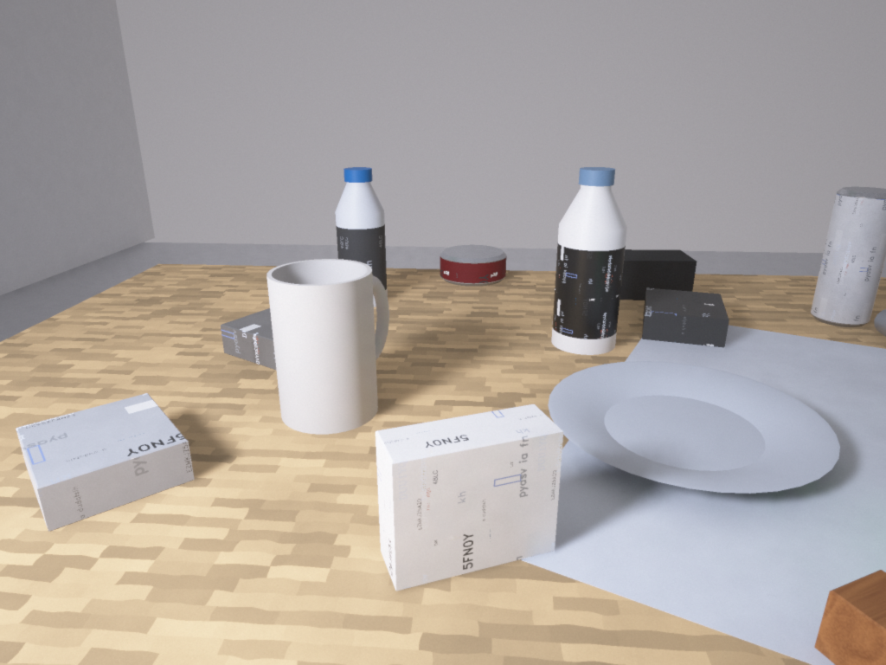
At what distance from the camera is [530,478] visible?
11.77 inches

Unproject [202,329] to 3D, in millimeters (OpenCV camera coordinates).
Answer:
(-243, -3, 631)

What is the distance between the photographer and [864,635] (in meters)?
0.242

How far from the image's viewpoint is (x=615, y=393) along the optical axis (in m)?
0.476

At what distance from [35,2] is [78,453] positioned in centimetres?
485.8

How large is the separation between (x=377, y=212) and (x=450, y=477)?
0.437m

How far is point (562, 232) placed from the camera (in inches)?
21.58

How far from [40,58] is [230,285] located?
436.4cm

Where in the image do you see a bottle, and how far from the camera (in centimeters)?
[362, 223], 66.2 centimeters

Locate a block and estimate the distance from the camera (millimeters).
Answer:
[656,272], 707 millimeters

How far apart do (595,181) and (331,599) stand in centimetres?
39.0

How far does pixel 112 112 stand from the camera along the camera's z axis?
187.80 inches

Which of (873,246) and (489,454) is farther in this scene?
(873,246)

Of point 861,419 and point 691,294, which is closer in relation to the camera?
point 861,419

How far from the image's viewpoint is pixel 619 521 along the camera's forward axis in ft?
1.127

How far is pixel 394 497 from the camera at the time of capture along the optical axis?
27.6 centimetres

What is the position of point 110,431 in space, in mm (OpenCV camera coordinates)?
(-203, 60, 381)

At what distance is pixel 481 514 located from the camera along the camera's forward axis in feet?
0.972

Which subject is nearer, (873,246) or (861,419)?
(861,419)
